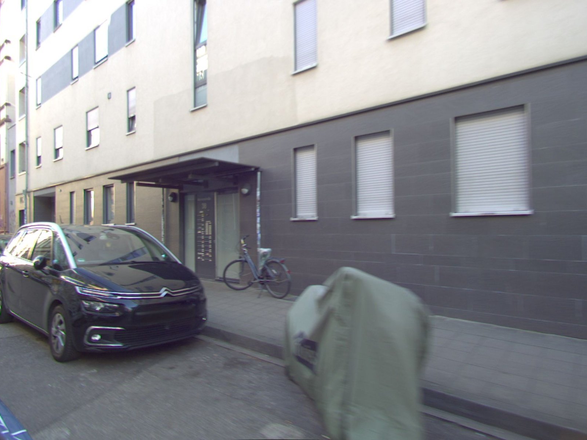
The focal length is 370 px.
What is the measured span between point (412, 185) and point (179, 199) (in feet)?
20.8

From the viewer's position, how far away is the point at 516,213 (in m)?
4.87

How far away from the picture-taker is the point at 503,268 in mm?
4961

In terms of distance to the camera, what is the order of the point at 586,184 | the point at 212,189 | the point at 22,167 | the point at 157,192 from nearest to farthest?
the point at 586,184, the point at 212,189, the point at 157,192, the point at 22,167

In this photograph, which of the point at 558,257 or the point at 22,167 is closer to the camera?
the point at 558,257

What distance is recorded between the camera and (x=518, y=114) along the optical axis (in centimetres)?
500

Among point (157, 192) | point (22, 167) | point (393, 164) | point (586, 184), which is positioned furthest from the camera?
point (22, 167)

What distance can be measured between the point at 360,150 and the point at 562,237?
3.11 m

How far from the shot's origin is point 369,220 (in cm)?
616

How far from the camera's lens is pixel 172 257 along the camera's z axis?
5403 mm

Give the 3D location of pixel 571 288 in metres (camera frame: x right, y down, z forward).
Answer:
(3.33, 0.80, 4.54)

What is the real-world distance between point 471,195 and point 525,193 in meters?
0.63

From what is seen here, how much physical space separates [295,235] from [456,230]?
2960 mm

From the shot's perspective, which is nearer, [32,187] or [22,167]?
[32,187]

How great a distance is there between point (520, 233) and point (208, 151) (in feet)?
22.0

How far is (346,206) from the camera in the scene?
255 inches

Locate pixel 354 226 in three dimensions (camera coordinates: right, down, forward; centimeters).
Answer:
(105, 10, 635)

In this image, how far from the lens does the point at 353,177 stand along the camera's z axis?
6395 millimetres

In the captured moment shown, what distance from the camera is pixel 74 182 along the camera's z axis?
14.2 metres

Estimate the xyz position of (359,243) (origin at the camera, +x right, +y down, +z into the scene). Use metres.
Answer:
(1.12, 0.38, 6.32)

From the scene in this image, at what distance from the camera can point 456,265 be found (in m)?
5.33

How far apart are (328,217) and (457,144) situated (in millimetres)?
2397

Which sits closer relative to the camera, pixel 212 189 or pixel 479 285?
pixel 479 285
